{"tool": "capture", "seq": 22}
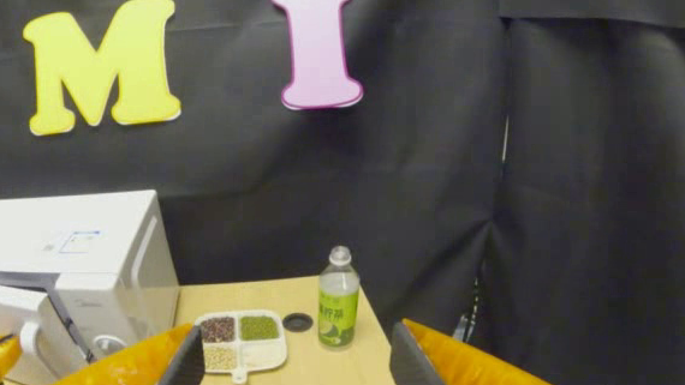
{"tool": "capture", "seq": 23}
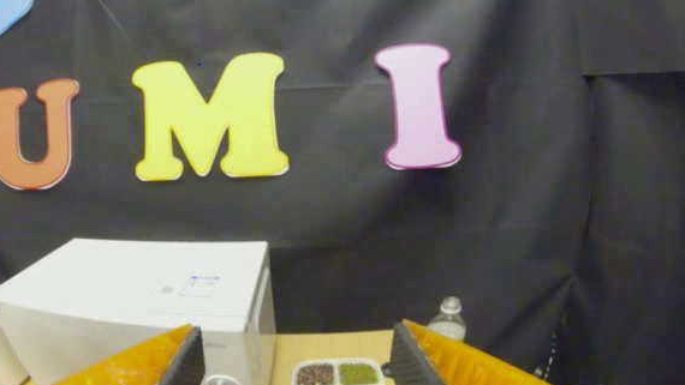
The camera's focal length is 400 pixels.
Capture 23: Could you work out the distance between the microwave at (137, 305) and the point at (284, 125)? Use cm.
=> 52.1 cm.
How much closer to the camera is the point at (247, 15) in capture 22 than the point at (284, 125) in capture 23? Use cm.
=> 12.8 cm.
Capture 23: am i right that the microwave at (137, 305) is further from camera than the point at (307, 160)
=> Nope.
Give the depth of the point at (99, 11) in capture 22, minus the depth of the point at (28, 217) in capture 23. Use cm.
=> -16.9 cm.
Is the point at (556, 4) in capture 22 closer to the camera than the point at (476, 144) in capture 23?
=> Yep.
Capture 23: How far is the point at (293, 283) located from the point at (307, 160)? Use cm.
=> 32.5 cm.
